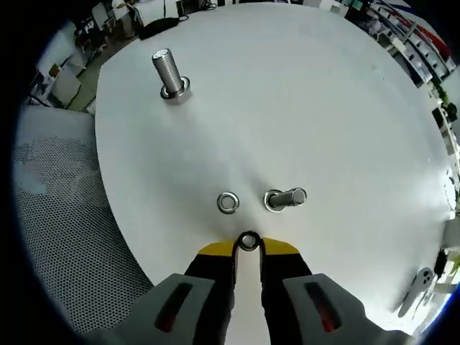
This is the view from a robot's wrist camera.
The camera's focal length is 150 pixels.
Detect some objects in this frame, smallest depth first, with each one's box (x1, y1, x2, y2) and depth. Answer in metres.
silver metal bolt: [264, 188, 307, 213]; 0.108 m
silver metal bolt: [242, 235, 256, 248]; 0.120 m
metal washer: [236, 231, 262, 252]; 0.121 m
silver metal bolt: [152, 49, 190, 100]; 0.128 m
metal washer: [264, 190, 285, 213]; 0.130 m
metal washer: [217, 192, 239, 214]; 0.131 m
metal washer: [160, 76, 190, 99]; 0.137 m

